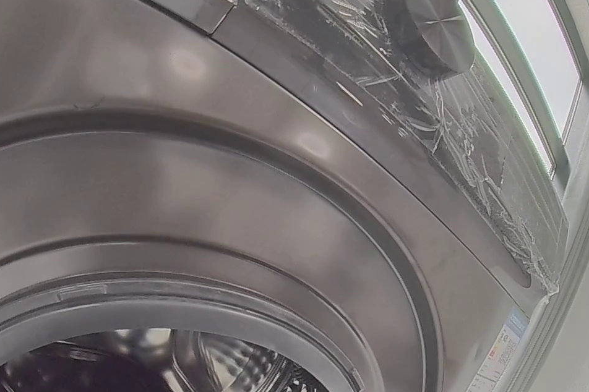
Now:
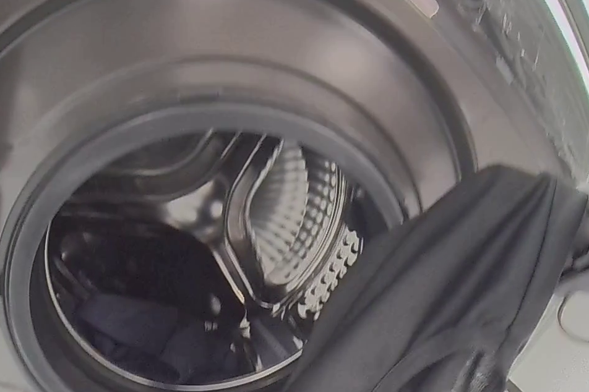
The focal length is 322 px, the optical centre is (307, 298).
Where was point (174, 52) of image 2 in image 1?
[50, 235]
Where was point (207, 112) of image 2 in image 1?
[95, 308]
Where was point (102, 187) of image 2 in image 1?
hidden
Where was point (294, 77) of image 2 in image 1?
[203, 250]
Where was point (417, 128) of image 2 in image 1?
[363, 283]
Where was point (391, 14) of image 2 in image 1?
[322, 158]
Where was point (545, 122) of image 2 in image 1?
[510, 243]
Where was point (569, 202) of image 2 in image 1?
moved
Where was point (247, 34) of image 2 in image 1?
[138, 205]
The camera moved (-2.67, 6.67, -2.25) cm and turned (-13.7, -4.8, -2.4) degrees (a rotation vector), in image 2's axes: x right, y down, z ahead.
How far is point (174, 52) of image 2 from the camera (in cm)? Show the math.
Match in image 1: (50, 235)
Lens distortion: too large to triangulate
Estimated depth ≈ 12.8 cm
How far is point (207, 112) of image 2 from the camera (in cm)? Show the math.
Match in image 1: (95, 308)
Lens distortion: too large to triangulate
Estimated depth ≈ 14.7 cm
